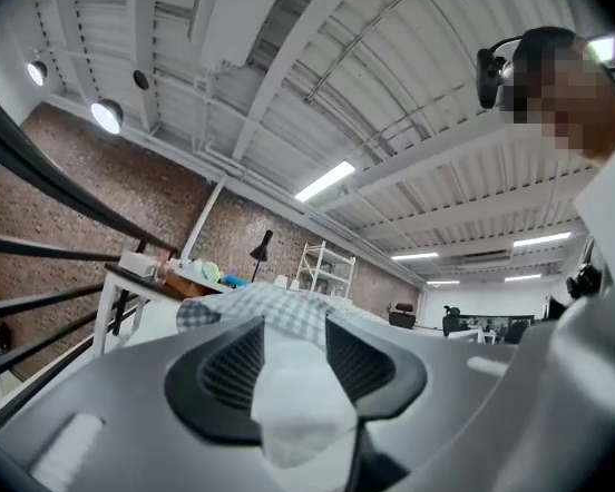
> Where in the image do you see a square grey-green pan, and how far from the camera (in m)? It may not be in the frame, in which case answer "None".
None
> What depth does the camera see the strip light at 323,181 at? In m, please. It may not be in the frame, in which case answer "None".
2.13 m.
